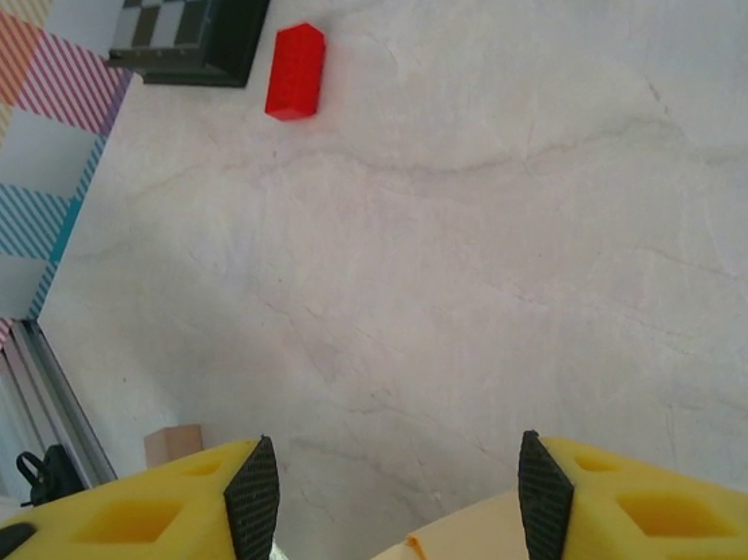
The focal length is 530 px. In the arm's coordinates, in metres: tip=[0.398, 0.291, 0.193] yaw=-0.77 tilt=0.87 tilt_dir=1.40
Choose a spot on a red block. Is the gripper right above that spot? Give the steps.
Red block: pixel (301, 46)
Spot straight below the gripper: (619, 416)
Offset right in the picture ~ -0.179 m
Offset up in the picture ~ 0.248 m
Picture right, in the arm's axes = (cos(yaw), sin(yaw)) = (cos(-0.77), sin(-0.77)) = (0.718, -0.696)
Picture up, in the arm's axes = (-sin(yaw), cos(yaw)) = (0.696, 0.718)
Move = offset right * picture right + offset up * picture up = -0.179 * (0.718, -0.696) + 0.248 * (0.696, 0.718) = (0.044, 0.303) m
Target = tip + move = (0.398, 0.291) + (0.044, 0.303) = (0.442, 0.594) m
Length of the move = sqrt(0.044**2 + 0.303**2) = 0.306 m
Lined up (within 0.02 m)? 0.306 >= 0.02, so no
